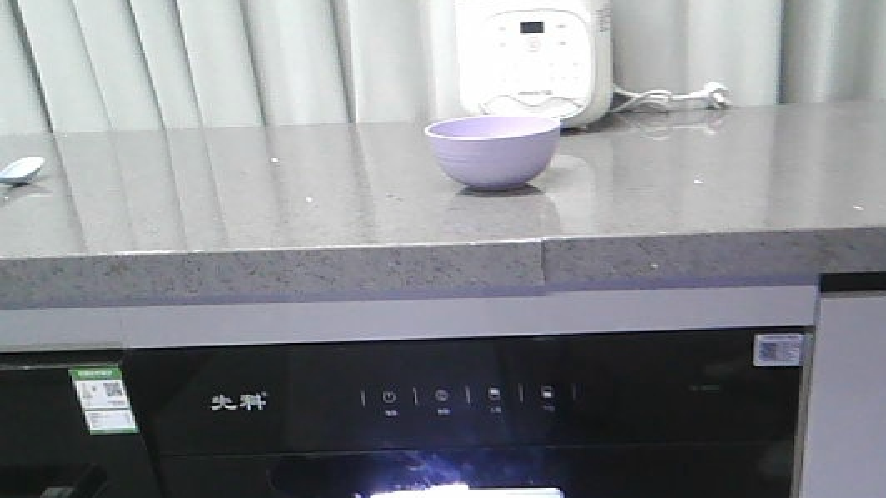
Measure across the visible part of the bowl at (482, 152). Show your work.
Real size ≈ 11.5 cm
Edge pixels: (433, 152), (553, 152)
Size in the image = 553 - 433 = 120 px
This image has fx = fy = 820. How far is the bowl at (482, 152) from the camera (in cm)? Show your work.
Depth = focal length · real size / size in the image = 820 · 11.5 / 120 = 78.6 cm
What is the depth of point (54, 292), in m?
0.697
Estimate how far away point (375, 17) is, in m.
1.204
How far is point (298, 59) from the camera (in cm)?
123.5
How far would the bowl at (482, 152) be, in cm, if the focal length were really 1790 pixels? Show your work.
Depth = focal length · real size / size in the image = 1790 · 11.5 / 120 = 171.5 cm
